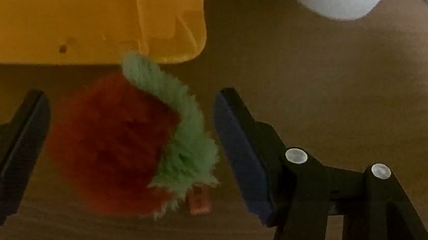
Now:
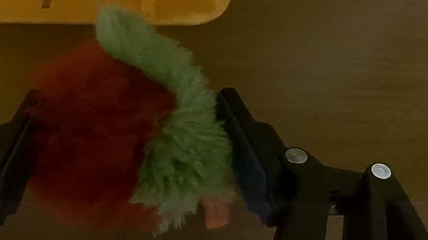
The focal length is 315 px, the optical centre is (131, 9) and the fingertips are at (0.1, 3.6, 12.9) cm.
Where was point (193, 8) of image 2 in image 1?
[178, 50]
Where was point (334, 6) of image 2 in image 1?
[296, 40]
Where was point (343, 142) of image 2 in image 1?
[316, 149]
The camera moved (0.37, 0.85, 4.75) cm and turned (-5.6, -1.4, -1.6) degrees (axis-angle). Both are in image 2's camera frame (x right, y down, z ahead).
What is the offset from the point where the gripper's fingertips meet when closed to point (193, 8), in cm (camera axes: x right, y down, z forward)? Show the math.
Match in image 1: (178, 50)
Lens distortion: too large to triangulate
Estimated depth ≈ 15.5 cm
Right of the camera = (x − centre x) × depth / focal length = (193 − 131) × 15.5 / 315 = 3.1 cm
Down from the camera = (y − centre y) × depth / focal length = (8 − 9) × 15.5 / 315 = 0.0 cm
From the fingertips = (right, down, depth) − fingertips = (3.1, 0.0, 15.5) − (0.1, 3.6, 12.9) = (3.0, -3.6, 2.6) cm
Between the fingers? no
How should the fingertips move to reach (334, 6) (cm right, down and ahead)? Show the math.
Match in image 1: (296, 40)
Lens distortion: too large to triangulate
Estimated depth ≈ 16.7 cm
Right of the camera ≈ 12.7 cm
Down from the camera ≈ -0.2 cm
From the fingertips = (right, down, depth) − fingertips = (12.7, -0.2, 16.7) − (0.1, 3.6, 12.9) = (12.6, -3.8, 3.8) cm
Between the fingers? no
